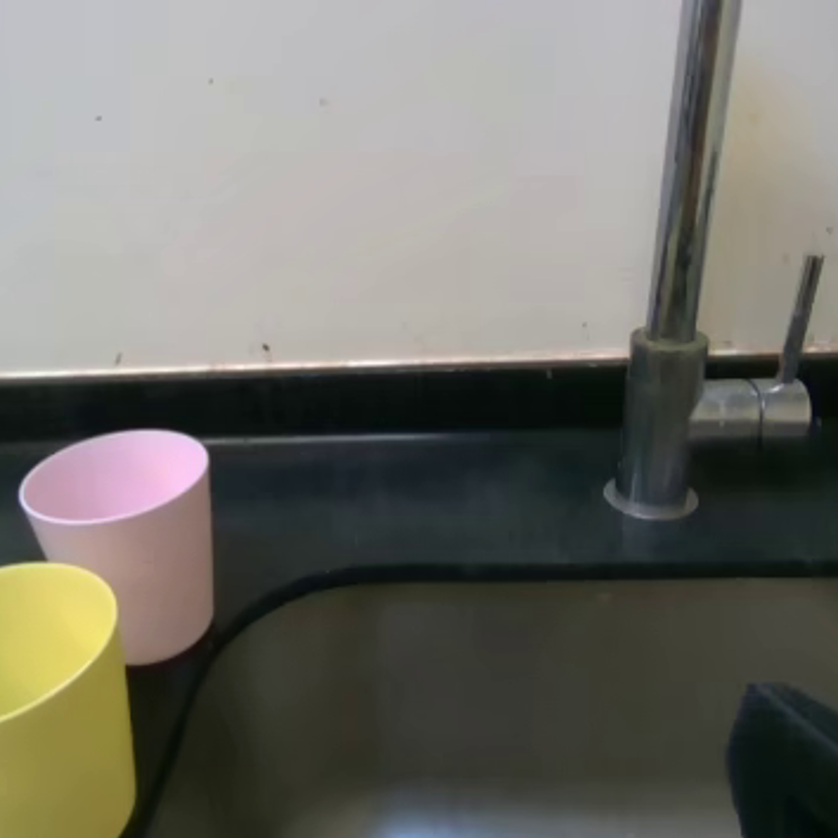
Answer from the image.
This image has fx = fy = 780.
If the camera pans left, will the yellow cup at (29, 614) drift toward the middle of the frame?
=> Yes
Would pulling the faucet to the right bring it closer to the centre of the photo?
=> No
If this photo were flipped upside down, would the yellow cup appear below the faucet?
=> No
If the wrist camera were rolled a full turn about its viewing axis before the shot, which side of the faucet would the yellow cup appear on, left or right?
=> Left
